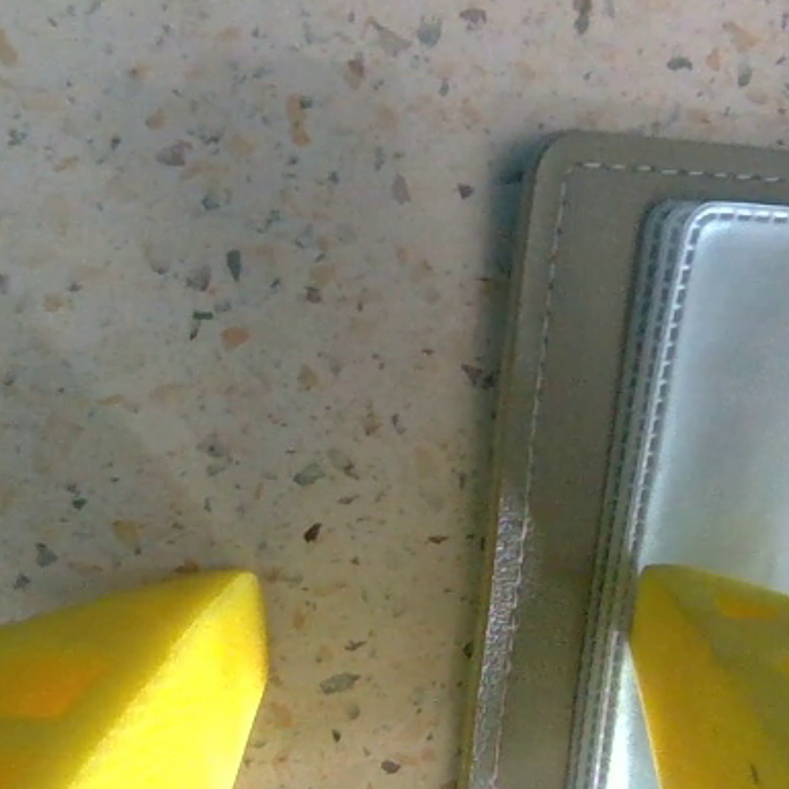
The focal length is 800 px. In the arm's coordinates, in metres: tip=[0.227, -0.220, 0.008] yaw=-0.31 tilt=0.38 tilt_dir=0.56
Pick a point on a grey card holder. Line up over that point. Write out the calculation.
Grey card holder: at (671, 261)
Spot straight below the gripper: (437, 591)
Offset right in the image ≈ 0.023 m
Offset up in the image ≈ 0.040 m
Image right, in the arm's axes = (cos(yaw), sin(yaw)) = (cos(-0.31), sin(-0.31)) = (0.952, -0.305)
Image up, in the arm's axes = (-sin(yaw), cos(yaw)) = (0.305, 0.952)
Move = offset right * image right + offset up * image up = 0.023 * (0.952, -0.305) + 0.040 * (0.305, 0.952) = (0.034, 0.031) m
New position = tip + move = (0.227, -0.220) + (0.034, 0.031) = (0.261, -0.189) m
Distance to move = sqrt(0.034^2 + 0.031^2) = 0.046 m
Lined up before the move (within 0.02 m)? 0.046 >= 0.02, so no
